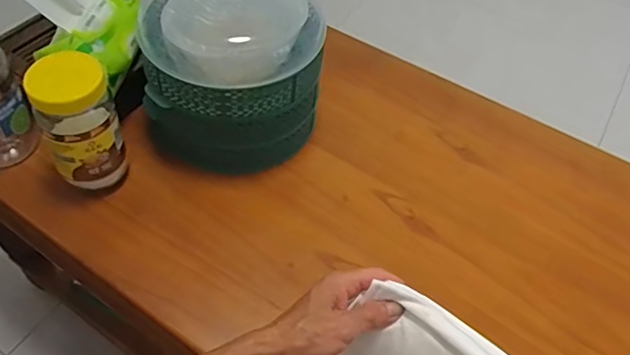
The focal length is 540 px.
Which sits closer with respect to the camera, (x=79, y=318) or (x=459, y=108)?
(x=459, y=108)

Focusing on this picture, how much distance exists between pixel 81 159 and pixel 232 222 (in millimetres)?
193

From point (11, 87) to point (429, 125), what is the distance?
564 millimetres

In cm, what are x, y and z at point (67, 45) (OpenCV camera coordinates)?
(-30.0, -16.0, 63.5)

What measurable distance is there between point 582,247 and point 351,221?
290mm

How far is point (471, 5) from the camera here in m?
1.85

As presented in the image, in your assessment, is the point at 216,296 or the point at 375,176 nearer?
the point at 216,296

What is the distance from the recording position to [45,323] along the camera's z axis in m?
0.98

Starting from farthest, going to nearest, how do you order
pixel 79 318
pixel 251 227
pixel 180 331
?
pixel 79 318
pixel 251 227
pixel 180 331

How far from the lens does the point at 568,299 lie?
0.66 metres

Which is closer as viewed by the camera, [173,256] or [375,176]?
[173,256]

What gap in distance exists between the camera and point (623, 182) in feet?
2.49

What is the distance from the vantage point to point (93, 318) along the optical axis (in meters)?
1.02

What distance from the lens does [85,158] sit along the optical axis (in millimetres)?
608

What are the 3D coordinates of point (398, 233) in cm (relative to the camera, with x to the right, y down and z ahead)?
(10.3, 6.9, 68.1)

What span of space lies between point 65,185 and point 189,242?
0.18 meters

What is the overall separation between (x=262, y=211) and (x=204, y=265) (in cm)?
9.5

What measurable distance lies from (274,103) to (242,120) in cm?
4.5

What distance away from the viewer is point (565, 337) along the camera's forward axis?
25.03 inches

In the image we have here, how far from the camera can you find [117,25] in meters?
0.68

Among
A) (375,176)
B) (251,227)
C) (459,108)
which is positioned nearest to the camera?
(251,227)

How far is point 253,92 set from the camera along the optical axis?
0.61 metres

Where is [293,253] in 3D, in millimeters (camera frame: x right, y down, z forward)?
(-26, 90, 642)
